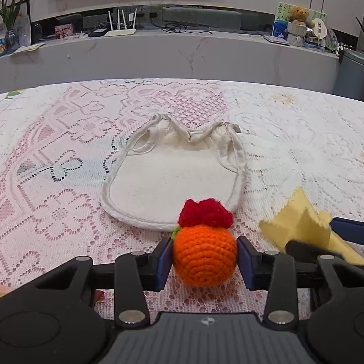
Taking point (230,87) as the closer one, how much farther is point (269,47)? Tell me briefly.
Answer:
Just about 86.7cm.
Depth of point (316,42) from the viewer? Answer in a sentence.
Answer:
It's roughly 133.1cm from the lens.
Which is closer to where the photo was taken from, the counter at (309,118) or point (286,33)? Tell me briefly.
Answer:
The counter at (309,118), by the look of it.
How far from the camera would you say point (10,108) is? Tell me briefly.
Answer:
Estimated at 38.9cm.
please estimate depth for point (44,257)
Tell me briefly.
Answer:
Approximately 18.1cm.
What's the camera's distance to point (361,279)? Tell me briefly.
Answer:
Close to 6.9cm.
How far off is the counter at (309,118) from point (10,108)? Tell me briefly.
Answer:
Close to 52.3cm.
